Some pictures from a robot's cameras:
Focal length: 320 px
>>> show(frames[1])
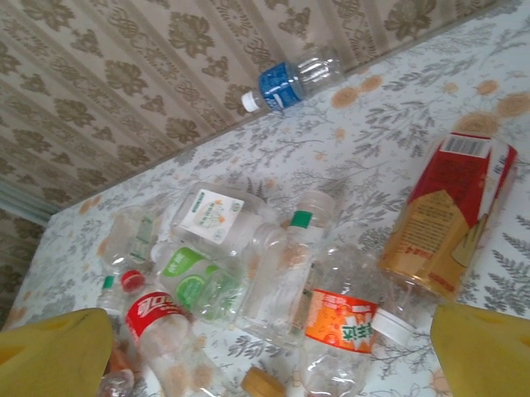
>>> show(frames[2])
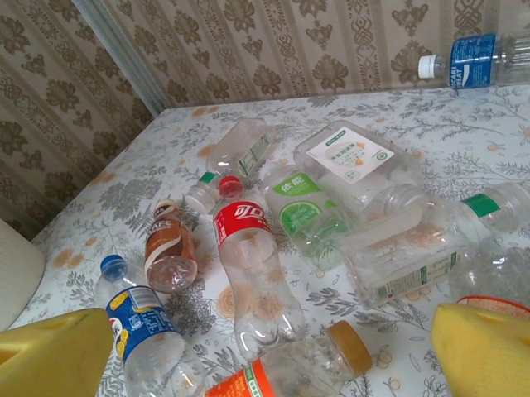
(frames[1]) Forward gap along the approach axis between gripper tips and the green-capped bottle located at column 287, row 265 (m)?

about 0.196 meters

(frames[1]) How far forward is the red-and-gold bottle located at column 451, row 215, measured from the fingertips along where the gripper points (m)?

about 0.148 meters

